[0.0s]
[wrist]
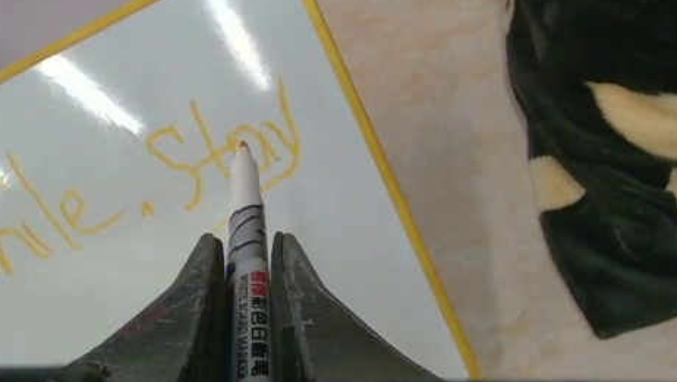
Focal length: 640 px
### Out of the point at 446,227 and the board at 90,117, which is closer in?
Closer: the board at 90,117

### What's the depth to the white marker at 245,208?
Close to 6.0 inches.

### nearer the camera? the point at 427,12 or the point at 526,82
Should be the point at 526,82.

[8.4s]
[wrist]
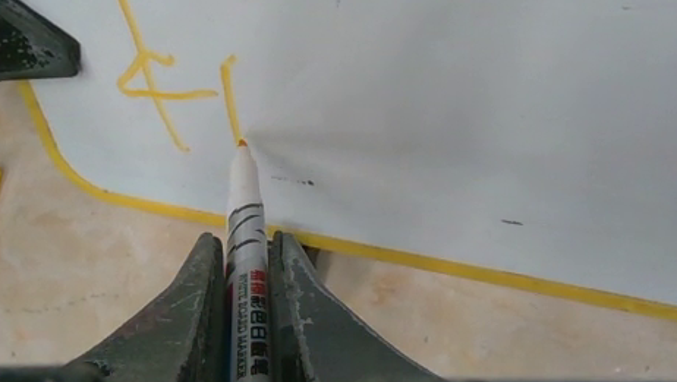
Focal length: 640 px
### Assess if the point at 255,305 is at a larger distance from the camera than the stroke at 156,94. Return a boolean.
false

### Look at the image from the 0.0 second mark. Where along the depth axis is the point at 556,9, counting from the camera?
It's 15.7 inches away.

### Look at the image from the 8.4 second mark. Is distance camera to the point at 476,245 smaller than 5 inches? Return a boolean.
false

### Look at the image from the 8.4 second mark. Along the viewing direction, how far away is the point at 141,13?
Estimated at 7.2 inches.

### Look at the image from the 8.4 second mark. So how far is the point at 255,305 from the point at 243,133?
Roughly 4.0 inches.

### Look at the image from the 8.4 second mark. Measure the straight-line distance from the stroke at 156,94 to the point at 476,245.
4.5 inches or so.

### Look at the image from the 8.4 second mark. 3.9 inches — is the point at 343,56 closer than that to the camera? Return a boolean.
false

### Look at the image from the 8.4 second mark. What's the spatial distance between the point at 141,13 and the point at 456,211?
~4.4 inches

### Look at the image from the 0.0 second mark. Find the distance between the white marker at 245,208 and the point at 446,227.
About 13.0 inches apart.

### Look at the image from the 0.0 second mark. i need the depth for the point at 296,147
12.8 inches or so.

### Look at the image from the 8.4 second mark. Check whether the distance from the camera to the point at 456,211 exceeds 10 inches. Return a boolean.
false

